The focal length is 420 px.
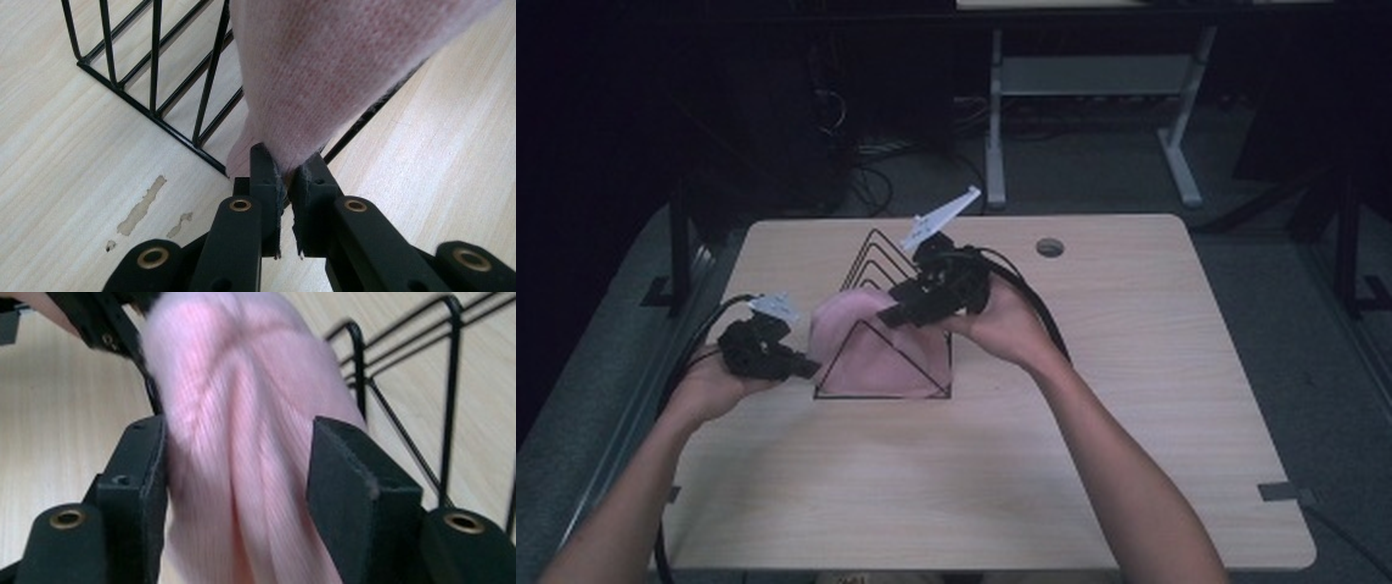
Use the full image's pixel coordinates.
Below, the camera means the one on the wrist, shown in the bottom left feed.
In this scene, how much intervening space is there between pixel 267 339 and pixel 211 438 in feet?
0.12

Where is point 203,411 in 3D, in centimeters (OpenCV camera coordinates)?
(-1.5, -0.7, 11.4)

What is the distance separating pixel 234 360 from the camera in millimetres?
120

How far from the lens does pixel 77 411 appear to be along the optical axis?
32.9 centimetres

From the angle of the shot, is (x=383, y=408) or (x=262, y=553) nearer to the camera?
(x=262, y=553)

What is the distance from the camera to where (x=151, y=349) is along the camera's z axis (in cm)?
13.0

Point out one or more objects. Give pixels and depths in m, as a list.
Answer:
- cloth (244, 438): 0.117 m

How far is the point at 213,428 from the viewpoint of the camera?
11.4 centimetres

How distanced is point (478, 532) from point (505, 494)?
0.865 ft

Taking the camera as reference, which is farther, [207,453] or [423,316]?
[423,316]

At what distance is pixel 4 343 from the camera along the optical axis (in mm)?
366

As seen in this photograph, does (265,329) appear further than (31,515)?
No

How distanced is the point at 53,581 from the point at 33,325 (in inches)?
15.74

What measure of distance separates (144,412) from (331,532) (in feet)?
0.87

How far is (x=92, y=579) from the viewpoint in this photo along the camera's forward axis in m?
0.05

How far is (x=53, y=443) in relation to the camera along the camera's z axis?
1.026ft

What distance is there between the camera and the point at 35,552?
5.5 cm

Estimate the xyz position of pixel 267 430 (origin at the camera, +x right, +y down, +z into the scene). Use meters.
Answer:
(0.002, -0.002, 0.110)
